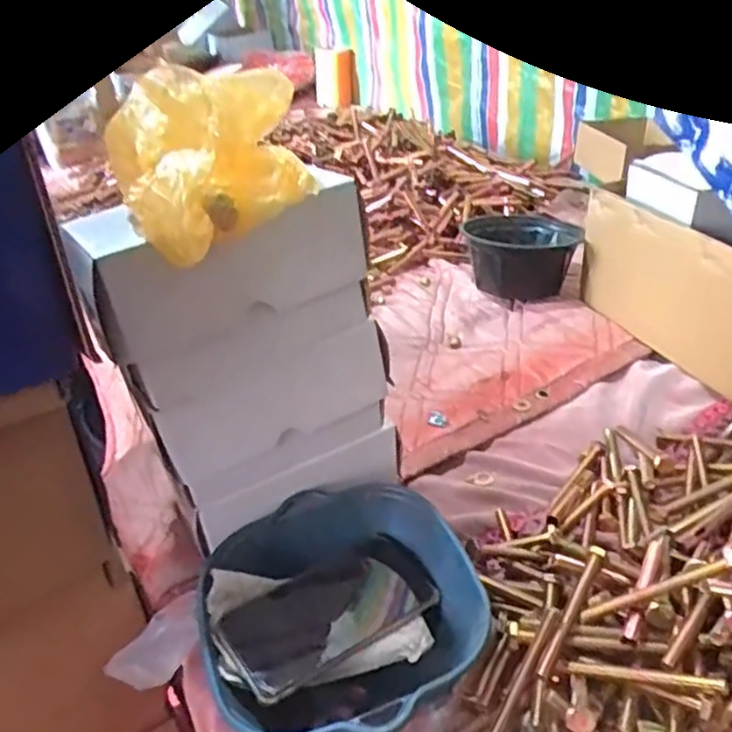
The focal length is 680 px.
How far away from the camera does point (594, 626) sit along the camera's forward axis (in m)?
0.456

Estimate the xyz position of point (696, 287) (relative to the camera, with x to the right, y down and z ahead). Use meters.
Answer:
(0.341, -0.081, 0.704)

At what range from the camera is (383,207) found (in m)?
1.065

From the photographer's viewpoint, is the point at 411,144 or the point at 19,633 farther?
the point at 411,144

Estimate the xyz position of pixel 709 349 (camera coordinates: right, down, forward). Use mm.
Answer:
(358, -17, 711)

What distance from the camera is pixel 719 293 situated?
677mm

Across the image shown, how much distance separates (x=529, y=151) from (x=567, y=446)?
890 mm

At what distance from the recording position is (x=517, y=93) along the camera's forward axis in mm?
1371

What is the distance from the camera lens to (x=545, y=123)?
1325 mm

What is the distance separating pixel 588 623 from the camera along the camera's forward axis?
45.5 centimetres

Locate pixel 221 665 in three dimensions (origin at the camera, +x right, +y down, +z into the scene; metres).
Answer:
(-0.094, 0.195, 0.444)

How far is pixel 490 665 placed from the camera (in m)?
0.488

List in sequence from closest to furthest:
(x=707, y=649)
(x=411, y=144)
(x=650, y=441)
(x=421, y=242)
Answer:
(x=707, y=649), (x=650, y=441), (x=421, y=242), (x=411, y=144)

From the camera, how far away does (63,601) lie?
1.490 feet

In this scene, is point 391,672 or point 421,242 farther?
point 421,242

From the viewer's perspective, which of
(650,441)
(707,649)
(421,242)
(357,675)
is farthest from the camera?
(421,242)

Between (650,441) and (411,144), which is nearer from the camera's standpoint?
(650,441)

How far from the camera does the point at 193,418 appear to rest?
460 millimetres

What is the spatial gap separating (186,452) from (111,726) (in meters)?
0.234

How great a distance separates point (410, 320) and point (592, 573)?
472 mm

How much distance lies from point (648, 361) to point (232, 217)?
1.854 ft

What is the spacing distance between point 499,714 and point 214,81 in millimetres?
439

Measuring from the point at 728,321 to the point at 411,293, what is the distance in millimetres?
412
